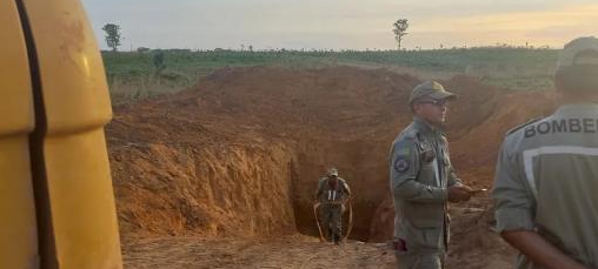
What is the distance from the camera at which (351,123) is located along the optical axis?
22487 millimetres

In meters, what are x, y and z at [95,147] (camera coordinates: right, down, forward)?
(-0.40, 0.03, 1.48)

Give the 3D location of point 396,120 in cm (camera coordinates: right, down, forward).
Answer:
(288, -42, 2218)

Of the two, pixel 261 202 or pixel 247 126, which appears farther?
pixel 247 126

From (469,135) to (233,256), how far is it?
36.8 feet

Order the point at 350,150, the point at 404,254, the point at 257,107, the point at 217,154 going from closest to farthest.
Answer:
the point at 404,254 < the point at 217,154 < the point at 350,150 < the point at 257,107

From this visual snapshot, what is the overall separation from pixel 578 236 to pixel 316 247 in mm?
7457

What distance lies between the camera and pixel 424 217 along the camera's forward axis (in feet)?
14.5

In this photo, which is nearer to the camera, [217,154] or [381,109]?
[217,154]

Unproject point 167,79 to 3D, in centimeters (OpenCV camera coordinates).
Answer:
(-672, -283, 3857)

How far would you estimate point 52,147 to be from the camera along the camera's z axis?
4.47 feet

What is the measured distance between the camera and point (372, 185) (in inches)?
705

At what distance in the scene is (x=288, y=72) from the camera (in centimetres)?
2791

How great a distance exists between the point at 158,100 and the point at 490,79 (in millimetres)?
22367

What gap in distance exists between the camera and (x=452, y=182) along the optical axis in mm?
4818

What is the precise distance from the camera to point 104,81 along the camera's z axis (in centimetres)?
152

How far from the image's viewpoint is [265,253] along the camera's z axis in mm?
9164

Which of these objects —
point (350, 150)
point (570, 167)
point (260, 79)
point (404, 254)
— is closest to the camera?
point (570, 167)

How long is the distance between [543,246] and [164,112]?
17.2 m

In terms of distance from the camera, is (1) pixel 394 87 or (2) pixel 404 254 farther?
(1) pixel 394 87

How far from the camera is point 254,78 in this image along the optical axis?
26.9 m

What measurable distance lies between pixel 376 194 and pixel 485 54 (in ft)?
175

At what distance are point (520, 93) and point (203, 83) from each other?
1200 cm
